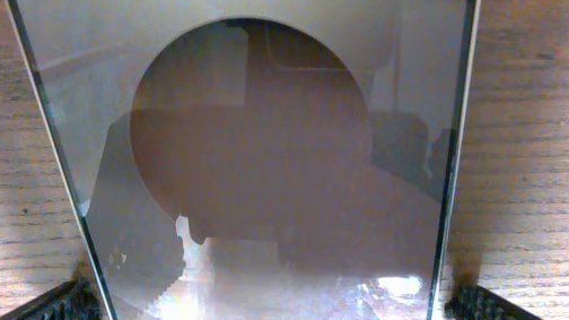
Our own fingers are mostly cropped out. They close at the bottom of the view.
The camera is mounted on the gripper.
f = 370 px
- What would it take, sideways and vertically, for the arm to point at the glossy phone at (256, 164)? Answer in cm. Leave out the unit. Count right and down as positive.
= (-0.4, -4.2)
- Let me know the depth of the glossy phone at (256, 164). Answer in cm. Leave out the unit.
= 7.3
